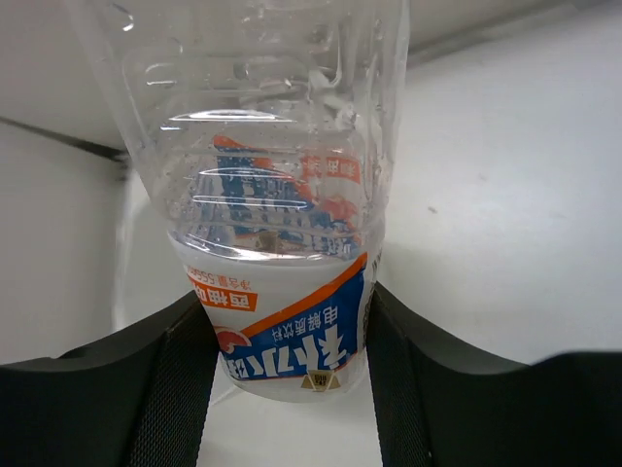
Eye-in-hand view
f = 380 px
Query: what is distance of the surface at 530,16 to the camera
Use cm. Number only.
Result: 47.7
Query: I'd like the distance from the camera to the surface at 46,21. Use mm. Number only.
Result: 490
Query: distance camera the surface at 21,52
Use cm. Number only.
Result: 55.1
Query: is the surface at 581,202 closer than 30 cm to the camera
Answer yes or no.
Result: no
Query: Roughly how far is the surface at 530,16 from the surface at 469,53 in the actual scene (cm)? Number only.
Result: 7.8
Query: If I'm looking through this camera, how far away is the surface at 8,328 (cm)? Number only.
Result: 75.0
